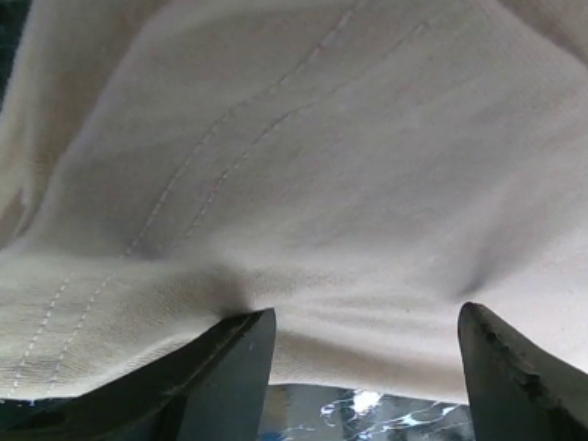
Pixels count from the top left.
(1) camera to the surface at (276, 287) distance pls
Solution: 5 inches
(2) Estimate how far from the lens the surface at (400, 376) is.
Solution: 7 inches
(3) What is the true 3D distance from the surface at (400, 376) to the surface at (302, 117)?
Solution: 5 inches
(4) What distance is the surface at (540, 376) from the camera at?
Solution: 3 inches
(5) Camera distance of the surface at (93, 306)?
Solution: 5 inches
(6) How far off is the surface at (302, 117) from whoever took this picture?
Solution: 4 inches
